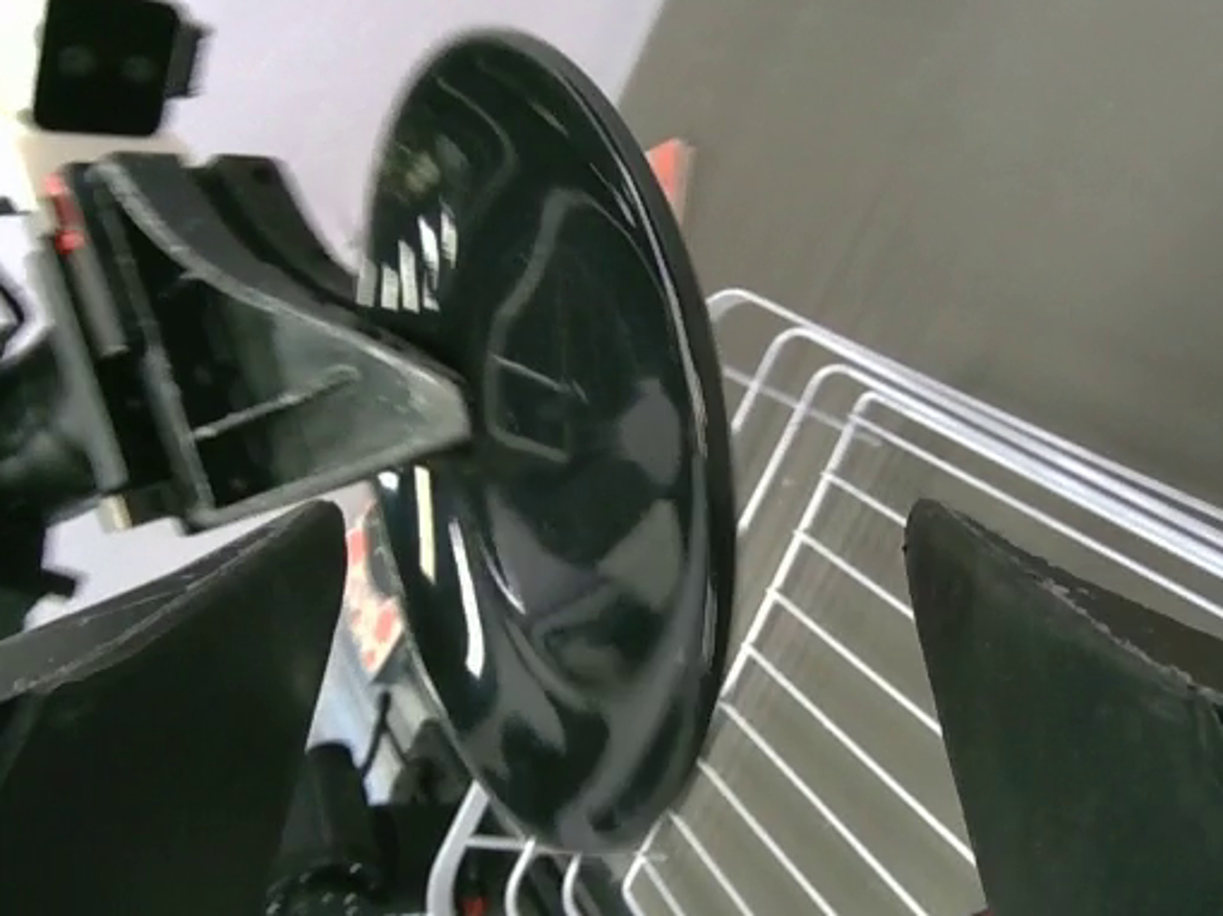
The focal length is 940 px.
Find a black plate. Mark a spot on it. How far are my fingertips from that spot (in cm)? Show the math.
Where the fingertips would meet: at (626, 519), depth ≈ 14.9 cm
Black plate: at (562, 552), depth ≈ 18.7 cm
Forward = object depth - fingertip depth = 18.7 - 14.9 = 3.8 cm
Right of the fingertips ≈ -1.4 cm
Down from the fingertips ≈ 1.2 cm
Distance = √(forward² + right² + down²) = √(3.8² + (-1.4)² + 1.2²) = 4.2 cm
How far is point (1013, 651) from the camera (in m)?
0.11
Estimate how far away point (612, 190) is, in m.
0.15
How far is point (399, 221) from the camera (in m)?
0.21
